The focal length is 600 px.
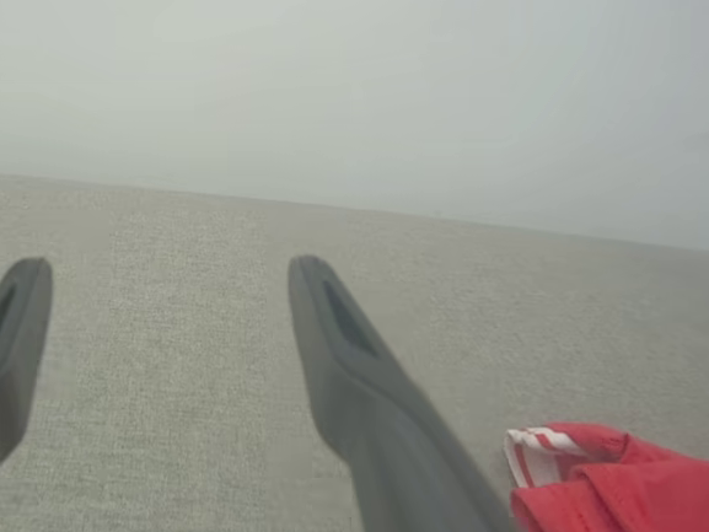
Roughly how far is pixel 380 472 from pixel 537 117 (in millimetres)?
701

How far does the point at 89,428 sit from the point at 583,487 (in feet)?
0.655

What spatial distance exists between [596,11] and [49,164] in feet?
1.980

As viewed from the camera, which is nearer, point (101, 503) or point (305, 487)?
point (101, 503)

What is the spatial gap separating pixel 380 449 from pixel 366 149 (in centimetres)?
64.3

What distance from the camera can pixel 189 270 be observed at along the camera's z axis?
1.256ft

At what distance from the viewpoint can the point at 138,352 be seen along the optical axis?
0.304 m

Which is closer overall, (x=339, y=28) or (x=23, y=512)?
(x=23, y=512)

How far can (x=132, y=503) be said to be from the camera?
9.20 inches

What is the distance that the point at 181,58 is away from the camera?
1.978ft

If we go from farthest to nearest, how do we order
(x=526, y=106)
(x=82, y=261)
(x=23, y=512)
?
(x=526, y=106), (x=82, y=261), (x=23, y=512)

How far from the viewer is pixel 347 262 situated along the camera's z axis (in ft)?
1.441

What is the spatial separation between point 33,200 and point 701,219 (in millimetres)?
771

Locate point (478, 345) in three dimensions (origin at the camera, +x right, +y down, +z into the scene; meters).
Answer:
(0.069, 0.046, 0.384)

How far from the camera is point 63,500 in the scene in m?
0.225

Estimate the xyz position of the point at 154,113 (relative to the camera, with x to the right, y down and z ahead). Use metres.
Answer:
(-0.215, -0.168, 0.625)

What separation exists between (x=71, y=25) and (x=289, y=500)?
529 millimetres

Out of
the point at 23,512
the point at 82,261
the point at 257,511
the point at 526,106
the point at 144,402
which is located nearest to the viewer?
the point at 23,512

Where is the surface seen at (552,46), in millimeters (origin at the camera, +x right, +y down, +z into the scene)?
(201, -231, 684)

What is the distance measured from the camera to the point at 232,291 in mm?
371

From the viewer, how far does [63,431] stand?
24.9cm

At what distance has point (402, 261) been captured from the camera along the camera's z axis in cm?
45.8

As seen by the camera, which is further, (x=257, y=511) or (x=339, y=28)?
(x=339, y=28)
